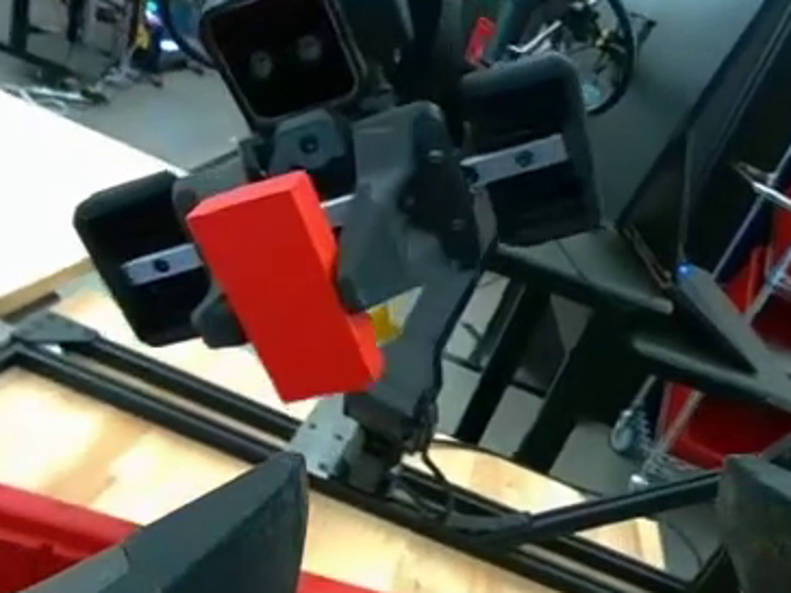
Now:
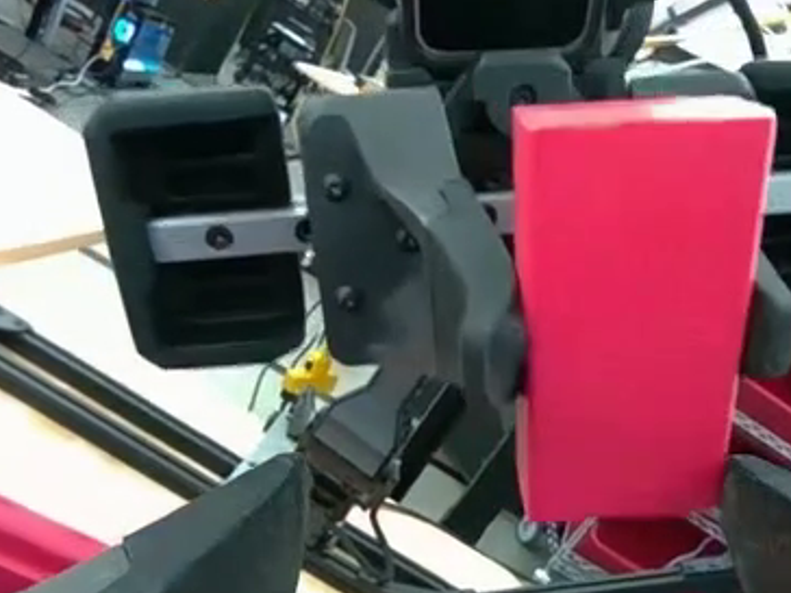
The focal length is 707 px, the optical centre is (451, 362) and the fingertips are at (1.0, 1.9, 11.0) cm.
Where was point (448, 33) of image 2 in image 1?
[267, 106]
